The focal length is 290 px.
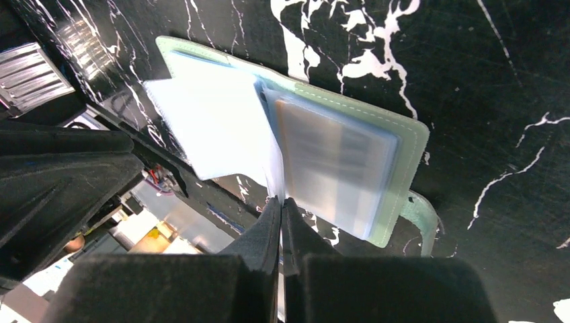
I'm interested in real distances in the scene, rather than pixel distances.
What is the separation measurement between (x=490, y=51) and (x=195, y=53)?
0.14m

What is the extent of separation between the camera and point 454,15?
79 mm

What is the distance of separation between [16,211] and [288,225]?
13.2 cm

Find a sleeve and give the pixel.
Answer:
(274,168)

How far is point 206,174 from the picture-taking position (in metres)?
0.22

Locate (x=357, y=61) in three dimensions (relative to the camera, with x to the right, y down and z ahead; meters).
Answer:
(0.027, -0.038, 0.107)

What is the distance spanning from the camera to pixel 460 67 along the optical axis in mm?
87

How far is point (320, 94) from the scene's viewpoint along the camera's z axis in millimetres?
126

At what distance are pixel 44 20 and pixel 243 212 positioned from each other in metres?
0.28

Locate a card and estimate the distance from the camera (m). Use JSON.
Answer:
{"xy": [329, 161], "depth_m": 0.146}

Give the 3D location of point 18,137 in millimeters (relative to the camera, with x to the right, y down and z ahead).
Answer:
(-131, -13, 141)

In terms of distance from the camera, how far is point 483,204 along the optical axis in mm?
115

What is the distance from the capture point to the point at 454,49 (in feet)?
0.28

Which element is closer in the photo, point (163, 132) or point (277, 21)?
point (277, 21)

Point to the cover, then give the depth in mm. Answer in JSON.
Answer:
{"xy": [406, 155], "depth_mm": 117}

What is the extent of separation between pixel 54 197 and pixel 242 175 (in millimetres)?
132

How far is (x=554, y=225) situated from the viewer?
0.10 m

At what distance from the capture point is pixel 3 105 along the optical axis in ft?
1.13

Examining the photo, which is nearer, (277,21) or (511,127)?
(511,127)

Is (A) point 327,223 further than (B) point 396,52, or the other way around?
(A) point 327,223
